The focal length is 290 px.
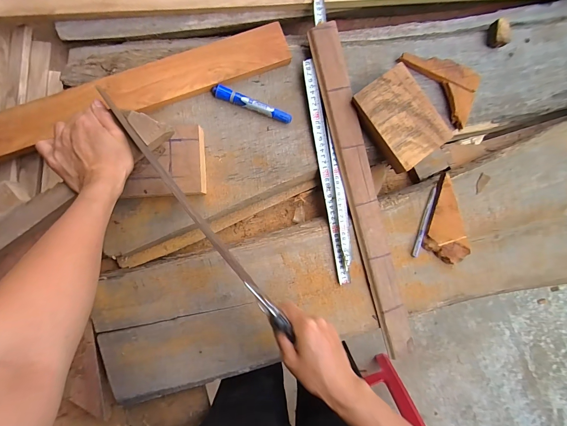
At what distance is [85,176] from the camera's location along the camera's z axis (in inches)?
13.65

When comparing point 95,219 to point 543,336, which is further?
point 543,336

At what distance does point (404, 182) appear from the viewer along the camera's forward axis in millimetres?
562

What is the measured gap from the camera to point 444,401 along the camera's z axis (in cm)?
121.8

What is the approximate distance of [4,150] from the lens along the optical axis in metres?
0.434

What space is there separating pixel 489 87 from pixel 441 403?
126.1cm

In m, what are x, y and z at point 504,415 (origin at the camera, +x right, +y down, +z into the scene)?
(0.932, 0.851, 1.237)

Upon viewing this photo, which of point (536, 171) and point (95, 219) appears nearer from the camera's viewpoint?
point (95, 219)

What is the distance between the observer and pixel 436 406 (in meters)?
1.221

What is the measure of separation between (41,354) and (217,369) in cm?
36.4

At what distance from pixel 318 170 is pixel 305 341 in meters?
0.275

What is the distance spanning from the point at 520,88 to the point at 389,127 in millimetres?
287

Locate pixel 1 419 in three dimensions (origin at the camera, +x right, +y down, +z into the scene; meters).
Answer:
(-0.146, 0.106, 0.149)

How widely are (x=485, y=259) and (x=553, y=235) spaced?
5.55 inches

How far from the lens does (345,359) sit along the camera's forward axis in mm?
371

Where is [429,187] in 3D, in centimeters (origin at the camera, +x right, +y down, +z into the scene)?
(26.5, -4.6, 52.8)

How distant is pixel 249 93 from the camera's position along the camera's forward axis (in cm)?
49.6

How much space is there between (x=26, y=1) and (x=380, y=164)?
642 millimetres

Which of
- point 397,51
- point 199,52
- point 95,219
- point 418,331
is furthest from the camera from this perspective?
point 418,331

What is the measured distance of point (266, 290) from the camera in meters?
0.508

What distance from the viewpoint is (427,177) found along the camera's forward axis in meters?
0.547

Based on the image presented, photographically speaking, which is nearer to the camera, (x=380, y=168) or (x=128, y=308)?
(x=128, y=308)

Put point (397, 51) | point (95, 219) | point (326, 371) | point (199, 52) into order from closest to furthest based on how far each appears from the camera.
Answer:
point (95, 219)
point (326, 371)
point (199, 52)
point (397, 51)
